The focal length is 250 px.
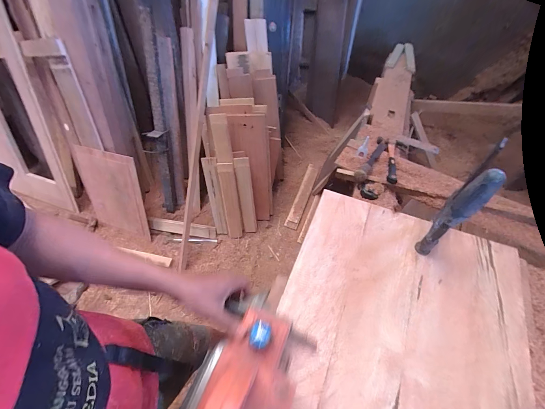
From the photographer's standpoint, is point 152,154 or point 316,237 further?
point 152,154

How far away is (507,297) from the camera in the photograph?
1.537ft

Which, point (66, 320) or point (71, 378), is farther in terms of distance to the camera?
point (66, 320)

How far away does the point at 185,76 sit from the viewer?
1.496 m

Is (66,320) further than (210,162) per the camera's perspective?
No

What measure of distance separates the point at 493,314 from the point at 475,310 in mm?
31

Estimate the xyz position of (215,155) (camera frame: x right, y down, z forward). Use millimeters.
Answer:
(-314, -273, 1410)

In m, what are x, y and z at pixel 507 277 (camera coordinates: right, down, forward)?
(0.452, 0.140, 0.489)

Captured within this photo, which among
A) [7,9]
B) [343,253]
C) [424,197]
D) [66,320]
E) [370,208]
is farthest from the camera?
[7,9]

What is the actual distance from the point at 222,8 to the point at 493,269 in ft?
6.152

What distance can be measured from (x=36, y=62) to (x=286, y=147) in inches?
59.54

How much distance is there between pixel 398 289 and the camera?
47.1 cm

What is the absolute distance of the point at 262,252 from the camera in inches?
60.63

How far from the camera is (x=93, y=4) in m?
1.263

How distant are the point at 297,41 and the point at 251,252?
5.456 feet

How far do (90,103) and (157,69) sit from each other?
0.423m

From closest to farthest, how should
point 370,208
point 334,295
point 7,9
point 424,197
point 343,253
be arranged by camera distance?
1. point 334,295
2. point 343,253
3. point 370,208
4. point 424,197
5. point 7,9

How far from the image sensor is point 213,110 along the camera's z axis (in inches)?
53.93

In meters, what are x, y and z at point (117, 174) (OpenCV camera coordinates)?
(-0.883, -0.172, 1.450)

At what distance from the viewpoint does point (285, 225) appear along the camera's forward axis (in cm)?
161.9

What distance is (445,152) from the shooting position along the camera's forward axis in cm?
176.4

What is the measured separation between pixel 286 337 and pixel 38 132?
2.132 m

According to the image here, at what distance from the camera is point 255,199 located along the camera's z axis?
156.3 centimetres
